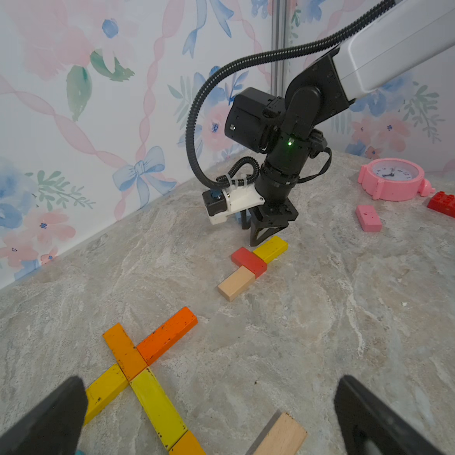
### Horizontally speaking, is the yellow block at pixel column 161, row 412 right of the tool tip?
No.

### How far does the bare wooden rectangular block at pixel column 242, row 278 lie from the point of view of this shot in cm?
43.1

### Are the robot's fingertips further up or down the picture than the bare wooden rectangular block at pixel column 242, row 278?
Down.

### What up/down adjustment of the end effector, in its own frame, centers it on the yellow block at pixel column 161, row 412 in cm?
down 21.8

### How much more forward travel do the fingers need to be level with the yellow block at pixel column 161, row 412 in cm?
12.1

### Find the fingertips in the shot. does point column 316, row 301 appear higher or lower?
Higher.

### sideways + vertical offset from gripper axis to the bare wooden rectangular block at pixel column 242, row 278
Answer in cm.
right 4.9 and down 16.4

